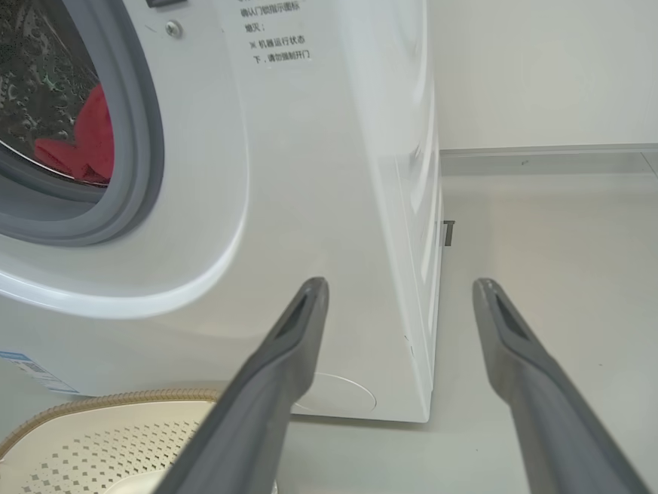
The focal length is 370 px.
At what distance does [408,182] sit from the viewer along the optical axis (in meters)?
0.295

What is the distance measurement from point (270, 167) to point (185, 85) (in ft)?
0.212

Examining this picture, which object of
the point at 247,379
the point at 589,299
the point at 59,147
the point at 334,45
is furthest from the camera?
the point at 589,299

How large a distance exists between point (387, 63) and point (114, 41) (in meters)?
0.147

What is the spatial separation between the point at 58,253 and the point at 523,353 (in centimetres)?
41.4

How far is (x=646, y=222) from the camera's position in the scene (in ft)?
1.924

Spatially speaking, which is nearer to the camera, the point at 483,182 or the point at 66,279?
the point at 66,279

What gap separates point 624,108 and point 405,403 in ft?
2.220

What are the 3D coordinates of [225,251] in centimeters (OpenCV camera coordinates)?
(-7.8, 0.4, 29.9)

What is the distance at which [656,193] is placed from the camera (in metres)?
0.632

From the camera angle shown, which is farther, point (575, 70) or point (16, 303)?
point (575, 70)

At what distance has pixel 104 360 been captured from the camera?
1.519 ft

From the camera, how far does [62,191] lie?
383 mm

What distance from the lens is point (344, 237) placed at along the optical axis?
24.2 cm

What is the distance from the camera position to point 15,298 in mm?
407

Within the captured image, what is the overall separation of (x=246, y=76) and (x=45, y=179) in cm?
31.6

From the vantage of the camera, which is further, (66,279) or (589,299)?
(589,299)

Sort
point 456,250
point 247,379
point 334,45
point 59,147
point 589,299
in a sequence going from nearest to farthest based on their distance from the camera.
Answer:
point 247,379 < point 334,45 < point 59,147 < point 589,299 < point 456,250

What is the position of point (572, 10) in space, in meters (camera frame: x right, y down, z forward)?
(0.395, -0.390, 0.549)

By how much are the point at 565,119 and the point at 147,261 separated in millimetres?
745

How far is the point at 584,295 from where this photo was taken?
0.509 m

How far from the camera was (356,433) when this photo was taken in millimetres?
444

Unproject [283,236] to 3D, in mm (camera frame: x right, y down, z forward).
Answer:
(-29, -7, 254)
